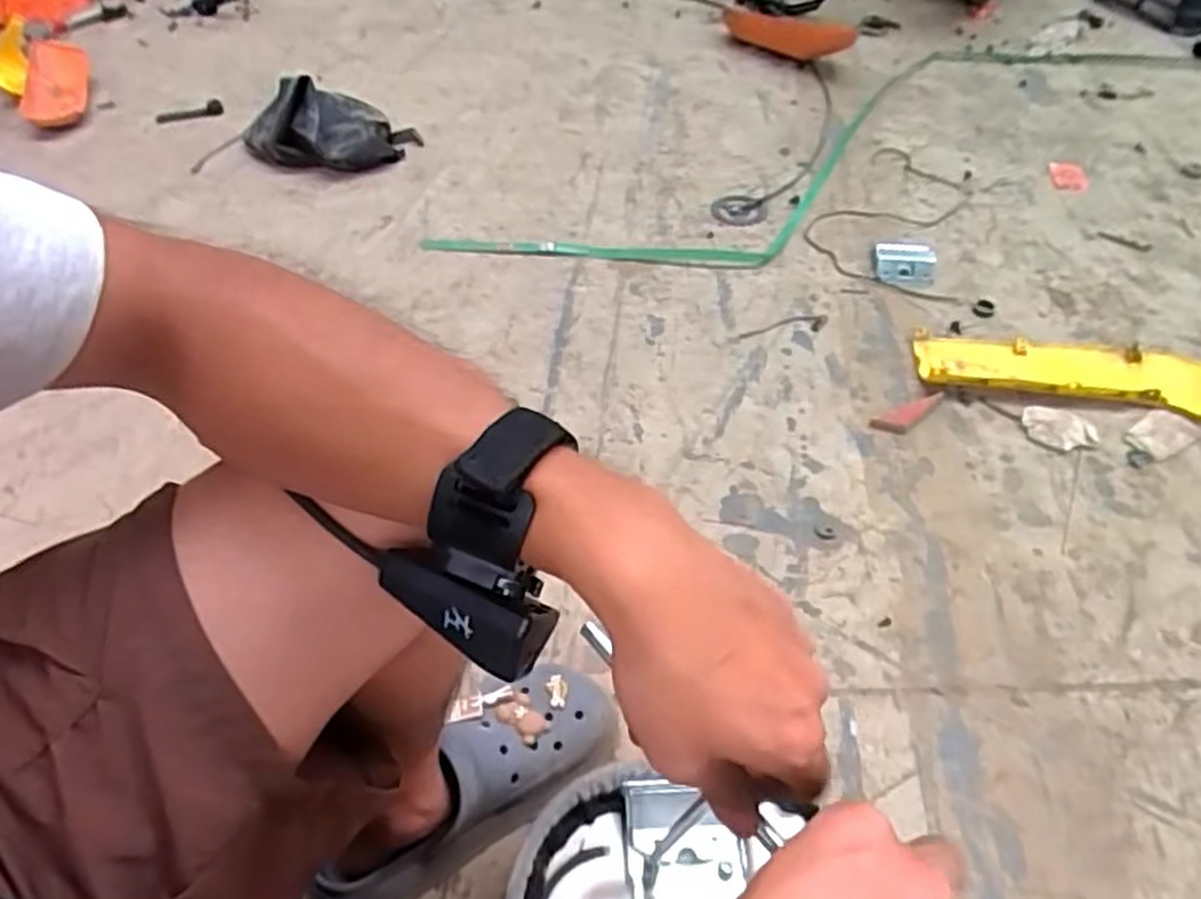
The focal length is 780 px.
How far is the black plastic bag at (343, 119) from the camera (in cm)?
130.8
